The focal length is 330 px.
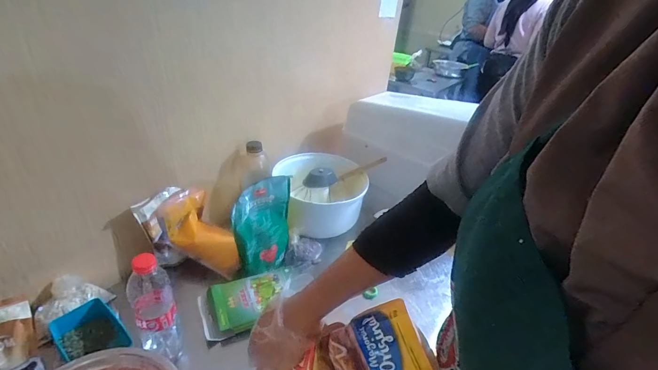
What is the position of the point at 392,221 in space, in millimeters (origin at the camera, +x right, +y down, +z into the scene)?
(81, 46, 421)

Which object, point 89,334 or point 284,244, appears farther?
point 284,244

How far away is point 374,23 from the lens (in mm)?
1195

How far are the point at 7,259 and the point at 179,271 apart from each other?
0.966 ft

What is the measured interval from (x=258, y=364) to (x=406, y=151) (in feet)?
2.531

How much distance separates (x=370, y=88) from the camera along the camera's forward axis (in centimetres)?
129.0

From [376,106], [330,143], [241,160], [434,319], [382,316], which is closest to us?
[382,316]

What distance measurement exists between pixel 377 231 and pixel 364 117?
0.667m

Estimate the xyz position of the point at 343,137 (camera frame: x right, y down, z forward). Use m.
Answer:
(0.051, -0.171, 1.186)

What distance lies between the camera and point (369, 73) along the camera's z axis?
128.0 centimetres

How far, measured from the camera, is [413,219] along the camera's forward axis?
0.417 m

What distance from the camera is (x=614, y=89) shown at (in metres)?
0.169

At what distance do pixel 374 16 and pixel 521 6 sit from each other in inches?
62.87

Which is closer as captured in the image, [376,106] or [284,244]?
[284,244]

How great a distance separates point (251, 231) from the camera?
71.5cm

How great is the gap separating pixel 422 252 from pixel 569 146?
0.252 metres

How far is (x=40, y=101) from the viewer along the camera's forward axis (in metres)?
0.520

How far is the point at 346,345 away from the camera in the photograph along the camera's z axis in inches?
14.39

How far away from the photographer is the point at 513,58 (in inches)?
86.28

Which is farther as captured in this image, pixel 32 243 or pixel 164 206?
pixel 164 206

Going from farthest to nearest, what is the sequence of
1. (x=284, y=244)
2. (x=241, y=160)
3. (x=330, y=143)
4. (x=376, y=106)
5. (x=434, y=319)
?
(x=330, y=143) → (x=376, y=106) → (x=241, y=160) → (x=284, y=244) → (x=434, y=319)

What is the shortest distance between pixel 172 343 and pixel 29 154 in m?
0.405

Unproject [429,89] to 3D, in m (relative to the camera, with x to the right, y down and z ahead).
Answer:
(0.697, -0.664, 2.304)
